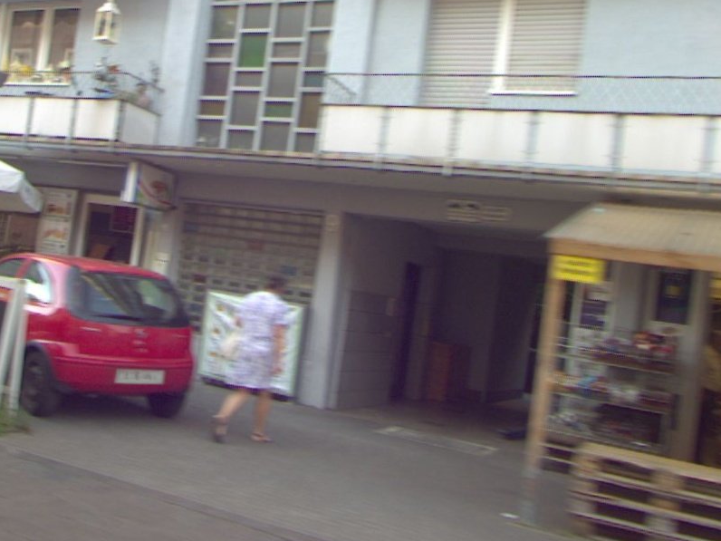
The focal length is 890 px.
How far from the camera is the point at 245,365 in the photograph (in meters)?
8.21

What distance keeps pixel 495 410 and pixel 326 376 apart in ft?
15.5

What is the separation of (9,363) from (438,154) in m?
4.82

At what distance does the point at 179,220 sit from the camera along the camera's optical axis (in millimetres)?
12042

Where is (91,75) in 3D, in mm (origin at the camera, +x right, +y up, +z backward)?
(-3819, 2676, -12278)

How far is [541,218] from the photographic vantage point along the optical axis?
1022 cm

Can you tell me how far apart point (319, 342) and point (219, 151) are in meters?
2.61

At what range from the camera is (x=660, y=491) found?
6.69 metres

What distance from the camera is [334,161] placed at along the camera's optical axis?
9912mm

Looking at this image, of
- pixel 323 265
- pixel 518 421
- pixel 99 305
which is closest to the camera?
pixel 99 305

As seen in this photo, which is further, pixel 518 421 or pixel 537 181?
pixel 518 421

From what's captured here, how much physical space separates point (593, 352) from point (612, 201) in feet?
4.75

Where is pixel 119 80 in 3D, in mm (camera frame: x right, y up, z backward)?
(-3394, 2591, -12214)

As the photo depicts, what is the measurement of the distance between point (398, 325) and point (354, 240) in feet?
7.42

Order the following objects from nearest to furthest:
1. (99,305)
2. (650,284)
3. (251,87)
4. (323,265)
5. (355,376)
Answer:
(99,305) → (650,284) → (323,265) → (355,376) → (251,87)

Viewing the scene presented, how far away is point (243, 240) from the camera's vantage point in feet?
38.5

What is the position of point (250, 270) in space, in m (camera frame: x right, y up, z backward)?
(-1.46, 0.00, -11.66)

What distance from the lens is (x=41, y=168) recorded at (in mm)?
12848

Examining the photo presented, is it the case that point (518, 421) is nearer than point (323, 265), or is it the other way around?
point (323, 265)

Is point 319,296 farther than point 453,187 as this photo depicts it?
Yes

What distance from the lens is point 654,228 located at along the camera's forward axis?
771 cm

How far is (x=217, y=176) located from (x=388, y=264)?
8.77ft

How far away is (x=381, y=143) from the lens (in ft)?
32.4
